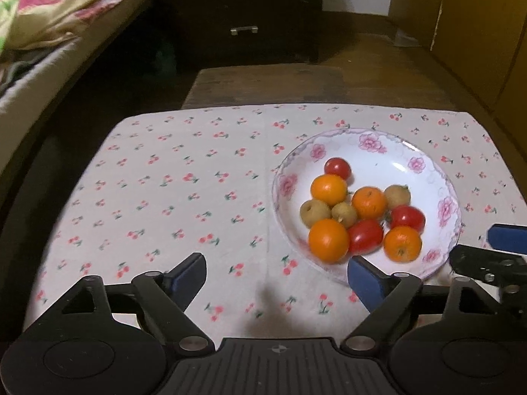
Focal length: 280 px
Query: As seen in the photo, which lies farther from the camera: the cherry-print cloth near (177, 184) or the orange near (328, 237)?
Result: the cherry-print cloth
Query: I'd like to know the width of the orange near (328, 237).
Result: 3.5 cm
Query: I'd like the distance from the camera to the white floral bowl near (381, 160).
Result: 30.8 cm
